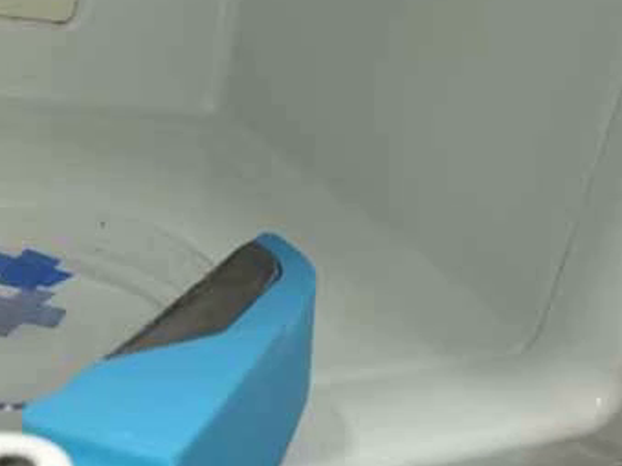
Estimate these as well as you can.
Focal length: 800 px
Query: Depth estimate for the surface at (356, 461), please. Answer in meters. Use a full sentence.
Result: The depth of the surface at (356, 461) is 0.190 m.
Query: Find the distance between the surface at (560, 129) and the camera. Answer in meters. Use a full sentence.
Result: Looking through the camera, the surface at (560, 129) is about 0.238 m away.
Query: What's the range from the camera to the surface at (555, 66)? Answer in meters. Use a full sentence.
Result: Measured from the camera, the surface at (555, 66) is 0.238 m away.
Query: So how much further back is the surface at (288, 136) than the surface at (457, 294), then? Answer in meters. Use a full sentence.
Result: The front-to-back separation from the surface at (457, 294) back to the surface at (288, 136) is 0.089 m.
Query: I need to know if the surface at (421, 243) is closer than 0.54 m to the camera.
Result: yes
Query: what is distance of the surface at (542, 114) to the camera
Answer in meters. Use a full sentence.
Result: From the look of it, the surface at (542, 114) is 0.243 m from the camera.
